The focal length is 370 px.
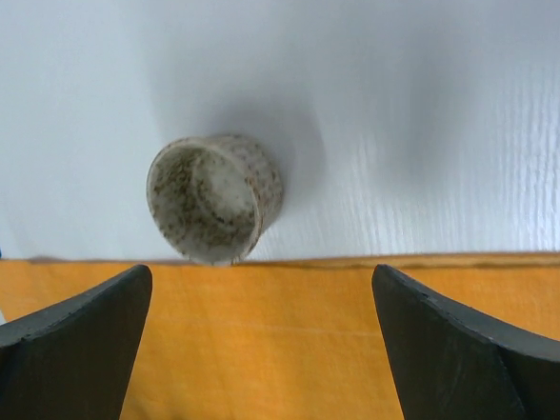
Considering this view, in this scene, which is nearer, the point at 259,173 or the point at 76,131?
the point at 259,173

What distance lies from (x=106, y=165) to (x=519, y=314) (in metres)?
0.27

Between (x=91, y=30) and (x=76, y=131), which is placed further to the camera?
(x=76, y=131)

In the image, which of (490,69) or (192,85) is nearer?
(490,69)

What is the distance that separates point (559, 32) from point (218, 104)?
156 mm

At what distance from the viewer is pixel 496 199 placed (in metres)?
0.17

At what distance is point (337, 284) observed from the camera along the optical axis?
0.719 ft

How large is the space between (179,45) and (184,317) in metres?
0.19

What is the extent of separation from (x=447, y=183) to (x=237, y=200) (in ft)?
0.38

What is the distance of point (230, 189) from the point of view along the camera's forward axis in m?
0.22

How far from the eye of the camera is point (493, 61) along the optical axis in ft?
0.51

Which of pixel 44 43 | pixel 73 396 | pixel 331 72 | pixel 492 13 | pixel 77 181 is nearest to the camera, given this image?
pixel 73 396

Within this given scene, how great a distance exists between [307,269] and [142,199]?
0.12 metres

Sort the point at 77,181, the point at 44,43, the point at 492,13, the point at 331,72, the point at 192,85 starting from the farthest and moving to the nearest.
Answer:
1. the point at 77,181
2. the point at 44,43
3. the point at 192,85
4. the point at 331,72
5. the point at 492,13

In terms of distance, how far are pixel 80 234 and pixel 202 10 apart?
203 mm

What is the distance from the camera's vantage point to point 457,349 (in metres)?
0.08

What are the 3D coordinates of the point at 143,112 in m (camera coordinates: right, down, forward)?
(-0.086, -0.061, 0.233)

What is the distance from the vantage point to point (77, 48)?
0.24 metres

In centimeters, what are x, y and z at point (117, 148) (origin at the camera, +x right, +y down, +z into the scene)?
(-11.0, -4.2, 25.1)

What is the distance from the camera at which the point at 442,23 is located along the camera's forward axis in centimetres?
15.8

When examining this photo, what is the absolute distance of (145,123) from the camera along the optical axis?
9.26 inches

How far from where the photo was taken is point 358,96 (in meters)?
0.18

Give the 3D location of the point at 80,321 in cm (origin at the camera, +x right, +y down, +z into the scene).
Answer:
(-5.0, 2.8, 9.0)
